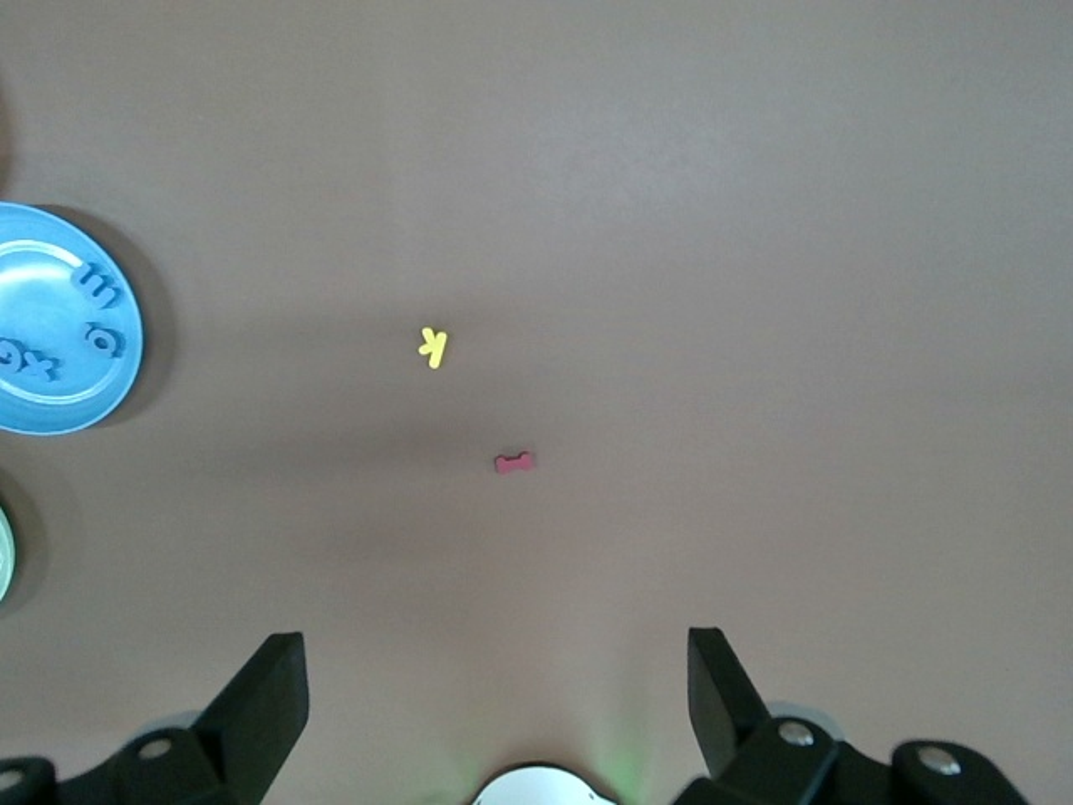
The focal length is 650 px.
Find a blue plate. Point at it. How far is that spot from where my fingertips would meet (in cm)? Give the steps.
Where the fingertips would meet: pixel (497, 641), depth ~ 16.4 cm
Blue plate: pixel (72, 336), depth ~ 57.0 cm
Forward = object depth - fingertip depth = 57.0 - 16.4 = 40.6 cm
Right of the fingertips ~ -40.4 cm
Down from the fingertips ~ -12.1 cm
Distance = sqrt(forward**2 + right**2 + down**2) = sqrt(40.6**2 + (-40.4)**2 + (-12.1)**2) = 58.5 cm
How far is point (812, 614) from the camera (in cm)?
67.5
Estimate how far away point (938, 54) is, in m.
0.531
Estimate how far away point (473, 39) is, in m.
0.519
